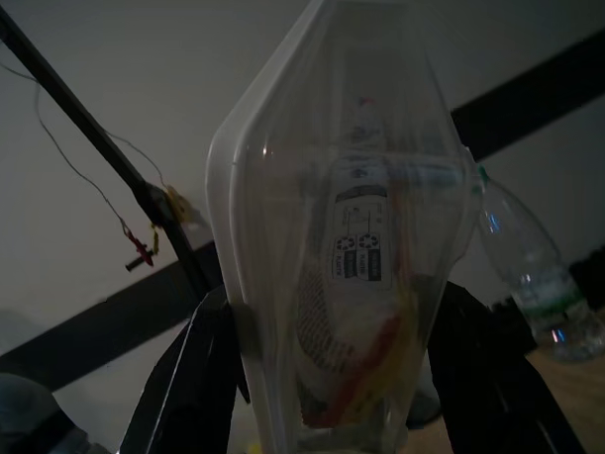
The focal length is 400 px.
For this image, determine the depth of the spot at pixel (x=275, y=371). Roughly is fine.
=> Around 10 cm.
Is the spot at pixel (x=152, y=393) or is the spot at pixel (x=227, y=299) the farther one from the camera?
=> It's the spot at pixel (x=227, y=299).
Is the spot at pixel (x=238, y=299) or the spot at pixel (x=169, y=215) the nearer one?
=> Going with the spot at pixel (x=238, y=299).
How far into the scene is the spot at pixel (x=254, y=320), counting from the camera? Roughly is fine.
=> About 9 cm.
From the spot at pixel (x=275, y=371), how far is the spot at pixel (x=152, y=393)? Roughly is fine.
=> I'd say 4 cm.
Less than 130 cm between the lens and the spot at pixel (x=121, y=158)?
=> Yes.
